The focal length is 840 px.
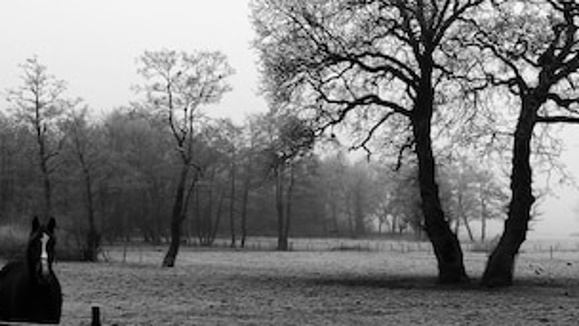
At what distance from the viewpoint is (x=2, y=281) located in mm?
11244

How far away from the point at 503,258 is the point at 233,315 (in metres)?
15.7

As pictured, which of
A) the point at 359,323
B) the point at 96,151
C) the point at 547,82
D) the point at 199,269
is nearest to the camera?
the point at 359,323

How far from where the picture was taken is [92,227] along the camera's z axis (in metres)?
53.5

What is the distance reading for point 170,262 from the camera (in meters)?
49.2

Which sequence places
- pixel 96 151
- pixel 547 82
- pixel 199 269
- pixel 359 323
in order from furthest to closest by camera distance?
pixel 96 151 > pixel 199 269 > pixel 547 82 > pixel 359 323

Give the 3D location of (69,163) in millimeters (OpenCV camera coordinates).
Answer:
(-16778, 6, 62998)

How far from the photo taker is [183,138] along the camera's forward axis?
51.1m

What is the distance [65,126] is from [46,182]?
20.7 ft

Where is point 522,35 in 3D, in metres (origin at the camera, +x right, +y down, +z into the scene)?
(8.54, -4.67, 31.25)

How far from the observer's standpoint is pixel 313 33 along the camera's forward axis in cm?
3261

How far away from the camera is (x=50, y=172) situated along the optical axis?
6013 cm

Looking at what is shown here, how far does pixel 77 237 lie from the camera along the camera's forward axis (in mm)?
54172

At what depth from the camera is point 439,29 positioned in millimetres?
32400

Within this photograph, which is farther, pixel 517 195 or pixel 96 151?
pixel 96 151

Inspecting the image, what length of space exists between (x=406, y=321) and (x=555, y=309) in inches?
219

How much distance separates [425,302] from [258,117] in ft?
167

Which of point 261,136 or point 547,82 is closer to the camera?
point 547,82

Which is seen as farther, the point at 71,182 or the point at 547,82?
the point at 71,182

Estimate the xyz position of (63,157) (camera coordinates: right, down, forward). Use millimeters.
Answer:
(-17357, -433, 63511)

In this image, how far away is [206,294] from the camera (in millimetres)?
27653

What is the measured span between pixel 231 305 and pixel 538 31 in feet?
53.6

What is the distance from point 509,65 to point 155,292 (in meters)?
15.6
